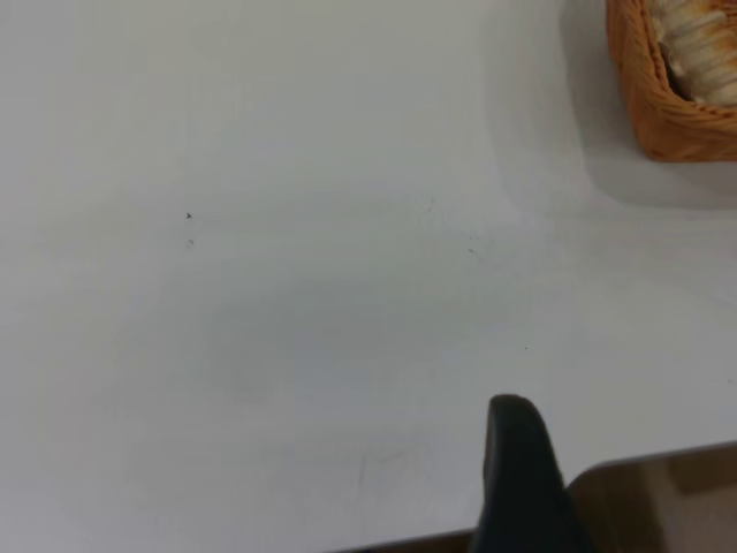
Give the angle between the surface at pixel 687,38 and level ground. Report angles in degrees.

47

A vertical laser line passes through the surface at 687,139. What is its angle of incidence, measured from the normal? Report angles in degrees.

67

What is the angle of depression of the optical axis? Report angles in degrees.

65

